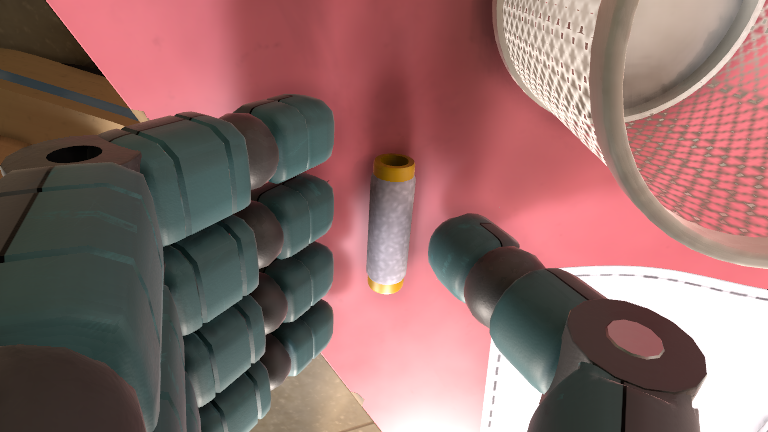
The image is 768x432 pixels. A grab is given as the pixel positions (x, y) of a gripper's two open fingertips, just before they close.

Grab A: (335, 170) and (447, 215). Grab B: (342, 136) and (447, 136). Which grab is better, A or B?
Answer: A

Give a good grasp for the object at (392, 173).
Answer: [[342, 218], [437, 223]]

